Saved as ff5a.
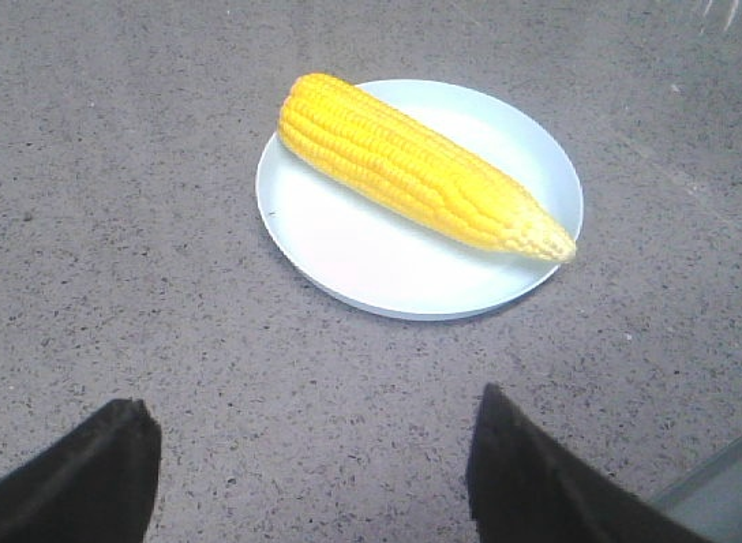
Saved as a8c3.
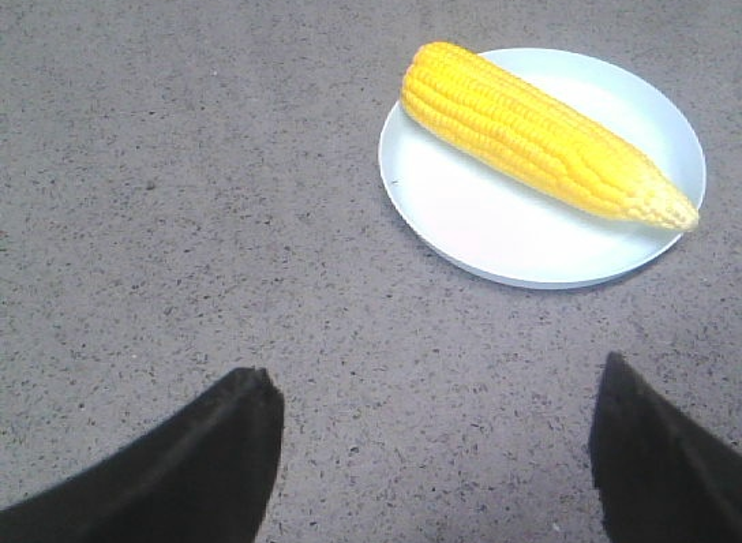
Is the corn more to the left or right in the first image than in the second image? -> left
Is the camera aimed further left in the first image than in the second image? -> no
